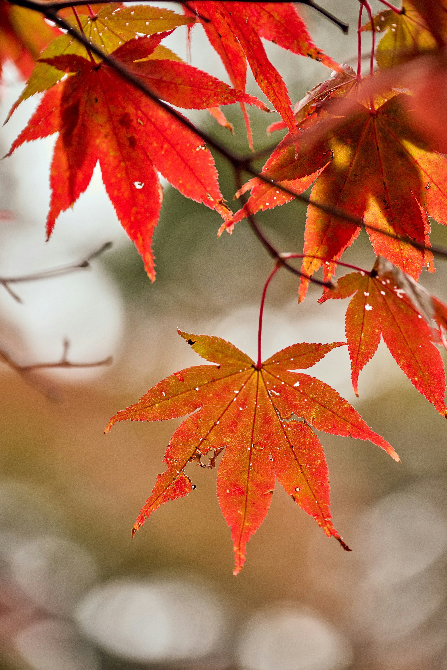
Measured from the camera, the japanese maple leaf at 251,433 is 13.0 centimetres away.
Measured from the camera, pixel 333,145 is 11.6 centimetres away.
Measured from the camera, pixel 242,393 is 13.4 centimetres away.
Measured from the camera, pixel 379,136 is 12.0 centimetres away.
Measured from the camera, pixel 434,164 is 11.5 centimetres away.
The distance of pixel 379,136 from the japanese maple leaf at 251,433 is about 8.0 centimetres.
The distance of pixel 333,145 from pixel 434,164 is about 2.4 centimetres.
